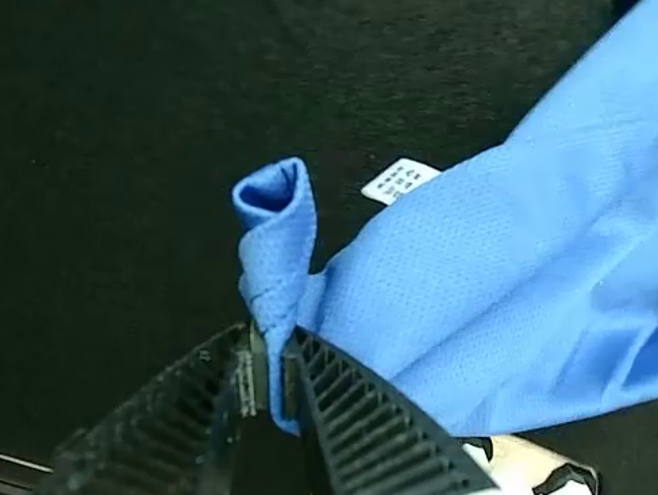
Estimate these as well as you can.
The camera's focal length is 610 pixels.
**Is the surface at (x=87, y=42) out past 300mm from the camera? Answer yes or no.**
no

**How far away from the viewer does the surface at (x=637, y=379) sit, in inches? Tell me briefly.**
The surface at (x=637, y=379) appears at a camera distance of 8.5in.

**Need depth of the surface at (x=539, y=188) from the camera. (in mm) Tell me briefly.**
Seen from the camera, the surface at (x=539, y=188) lies at a depth of 181mm.

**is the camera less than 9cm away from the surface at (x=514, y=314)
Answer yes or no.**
no

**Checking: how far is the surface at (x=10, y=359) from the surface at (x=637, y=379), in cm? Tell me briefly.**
The Euclidean distance from the surface at (x=10, y=359) to the surface at (x=637, y=379) measures 24.3cm.

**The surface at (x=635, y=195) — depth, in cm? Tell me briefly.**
In camera coordinates, the surface at (x=635, y=195) has a depth of 19.7cm.

